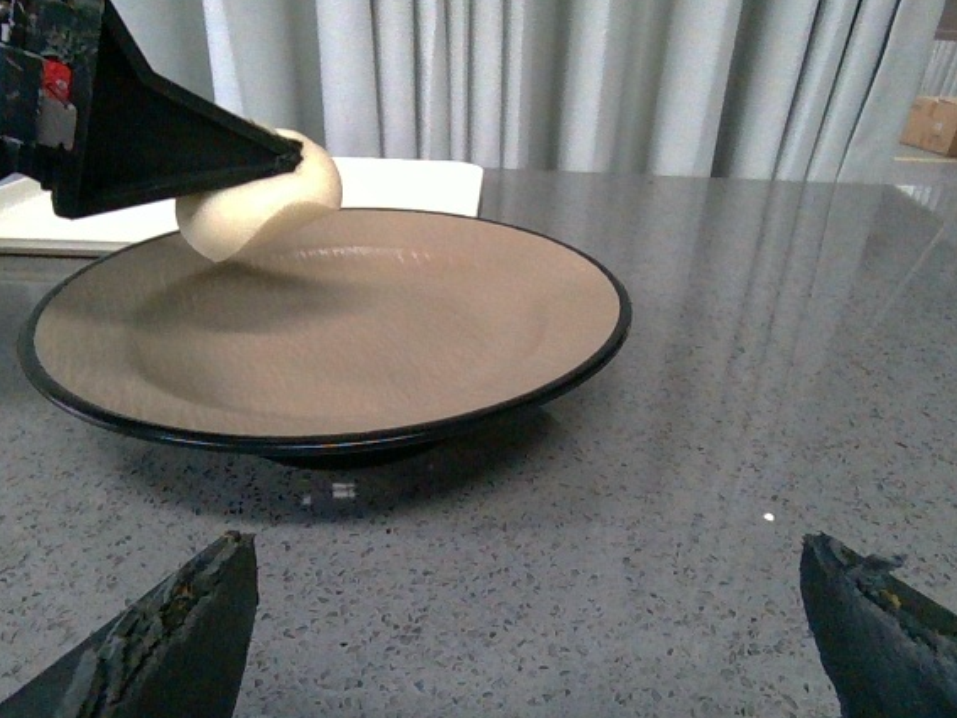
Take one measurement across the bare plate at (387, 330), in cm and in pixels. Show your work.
Physical size ≈ 20.4 cm
Edges: (24, 368), (627, 301)
Apparent size = √((627 - 24)² + (368 - 301)²) = 607 px
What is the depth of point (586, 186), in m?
0.63
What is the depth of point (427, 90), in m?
0.65
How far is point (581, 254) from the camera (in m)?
0.30
